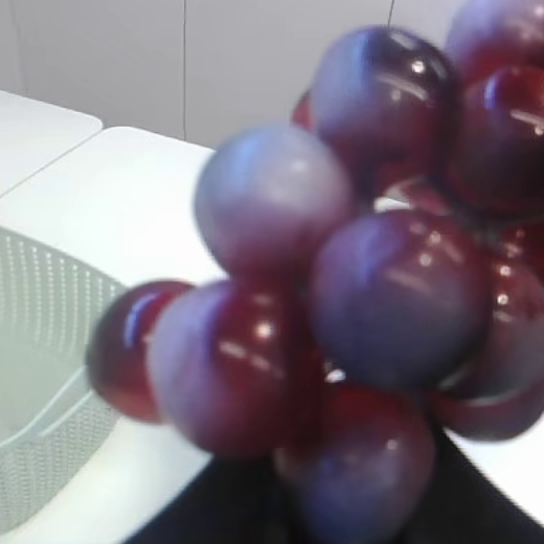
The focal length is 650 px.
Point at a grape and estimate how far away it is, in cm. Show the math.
Position in the image: (358, 479)
Edges: (308, 529), (409, 401)
Size in pixels = sqrt((409 - 308)^2 + (529 - 401)^2) = 163 px
Physical size ≈ 1.9 cm
Depth = focal length * physical size / size in pixels = 650 * 1.9 / 163 = 7.6 cm
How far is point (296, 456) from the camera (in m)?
0.080
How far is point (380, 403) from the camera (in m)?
0.081
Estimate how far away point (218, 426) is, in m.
0.076
